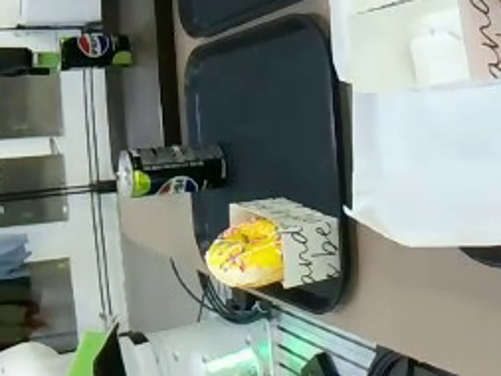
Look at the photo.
Would a 7cm slot accommodate the yellow donut widthwise?
Answer: Yes
How far is the yellow donut from where the picture was taken in cm?
Answer: The distance from the camera to the yellow donut is 58.8cm.
